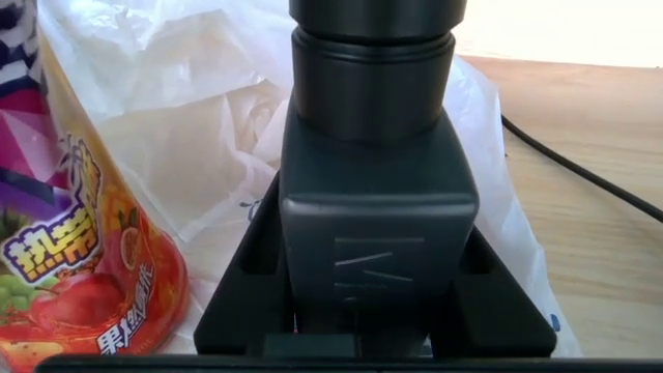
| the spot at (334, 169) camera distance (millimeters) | 62 |
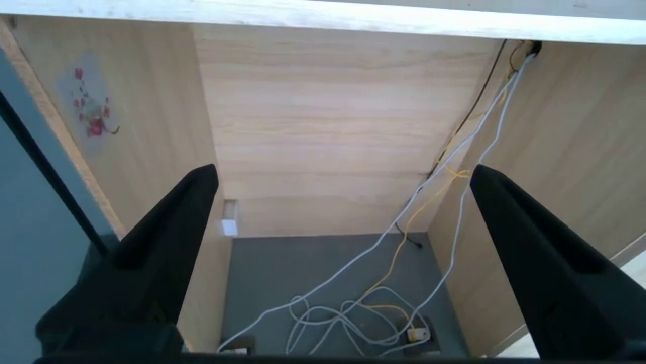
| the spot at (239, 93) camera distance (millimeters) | 734 |
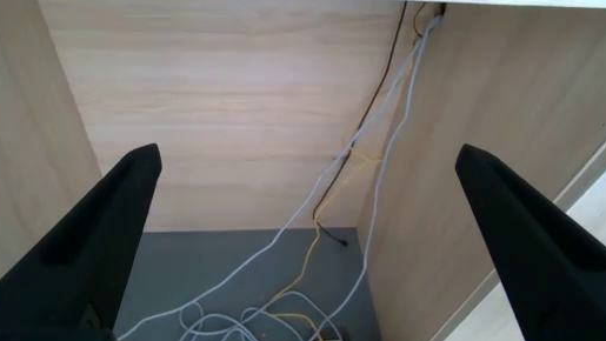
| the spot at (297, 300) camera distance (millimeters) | 1037 |
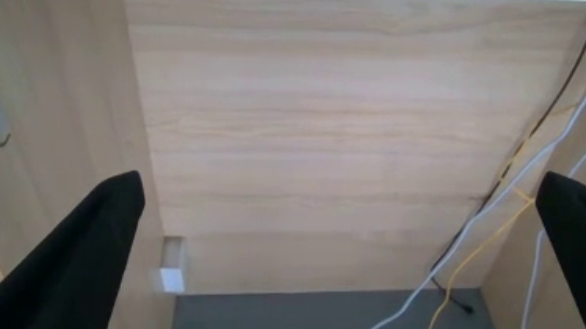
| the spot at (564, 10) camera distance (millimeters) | 745 |
